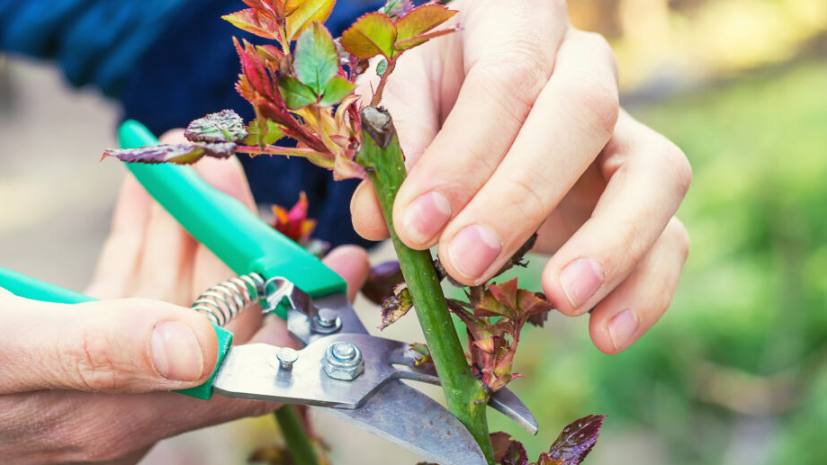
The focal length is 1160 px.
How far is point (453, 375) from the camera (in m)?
0.273
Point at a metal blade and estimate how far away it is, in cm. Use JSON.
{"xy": [417, 428], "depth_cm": 29.2}
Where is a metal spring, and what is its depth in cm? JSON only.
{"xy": [229, 298], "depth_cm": 32.6}
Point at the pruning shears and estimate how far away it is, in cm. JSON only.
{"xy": [309, 314], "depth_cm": 33.5}
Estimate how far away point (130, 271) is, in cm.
43.2
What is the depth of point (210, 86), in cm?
48.9
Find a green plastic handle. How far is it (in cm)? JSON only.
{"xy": [226, 223], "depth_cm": 37.0}
